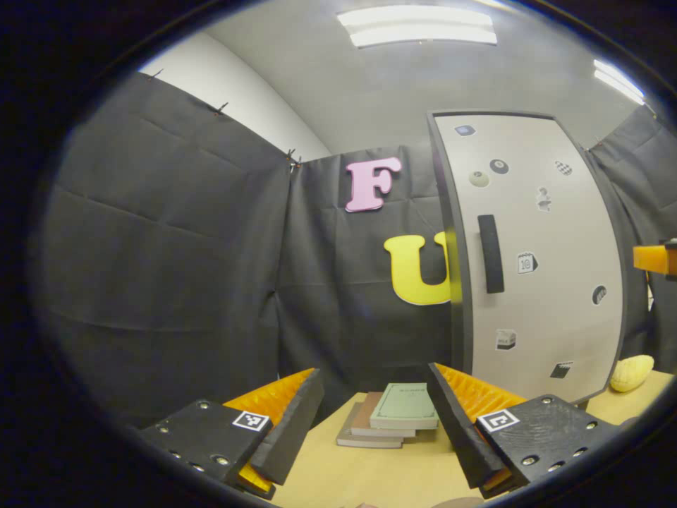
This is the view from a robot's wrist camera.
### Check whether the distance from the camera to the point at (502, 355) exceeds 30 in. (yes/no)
No

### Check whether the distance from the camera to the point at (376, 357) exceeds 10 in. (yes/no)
Yes

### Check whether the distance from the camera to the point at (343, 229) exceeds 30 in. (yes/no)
Yes

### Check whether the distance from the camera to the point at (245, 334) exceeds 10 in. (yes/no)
Yes

